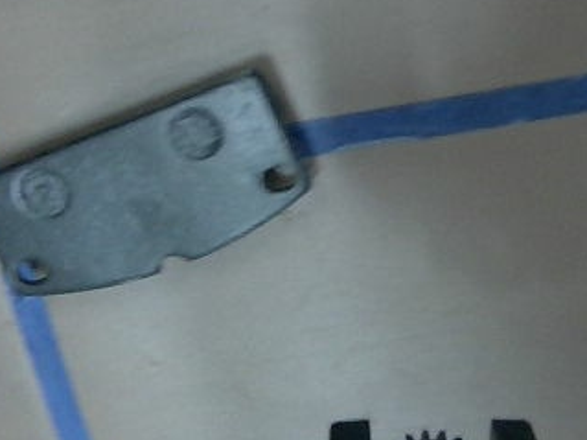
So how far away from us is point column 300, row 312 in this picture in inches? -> 9.5 inches
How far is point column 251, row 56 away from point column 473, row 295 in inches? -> 3.5 inches
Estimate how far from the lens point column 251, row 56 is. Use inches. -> 8.6 inches
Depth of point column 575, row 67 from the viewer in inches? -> 8.2 inches
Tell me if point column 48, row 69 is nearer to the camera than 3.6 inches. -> no
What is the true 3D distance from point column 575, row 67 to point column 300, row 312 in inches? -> 3.9 inches
